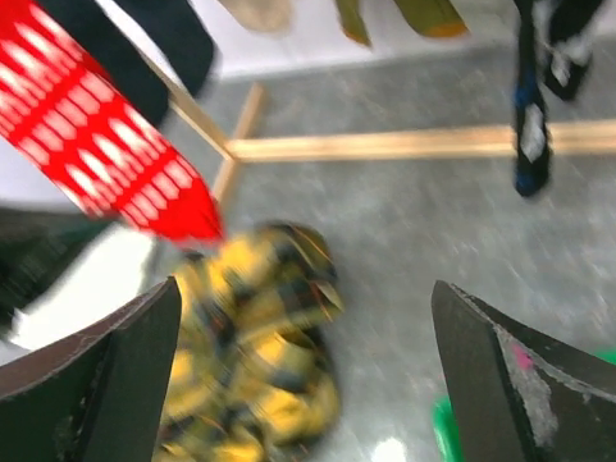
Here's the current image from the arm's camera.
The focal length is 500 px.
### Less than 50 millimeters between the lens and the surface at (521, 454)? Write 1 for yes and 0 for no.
0

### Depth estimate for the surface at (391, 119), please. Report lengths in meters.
Approximately 0.695 meters.

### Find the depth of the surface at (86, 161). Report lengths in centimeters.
Approximately 31.7 centimeters.

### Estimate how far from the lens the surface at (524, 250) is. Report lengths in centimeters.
Approximately 53.3 centimeters.

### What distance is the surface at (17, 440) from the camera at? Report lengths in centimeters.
Approximately 6.7 centimeters.

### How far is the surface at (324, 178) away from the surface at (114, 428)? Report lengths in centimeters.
Approximately 61.4 centimeters.

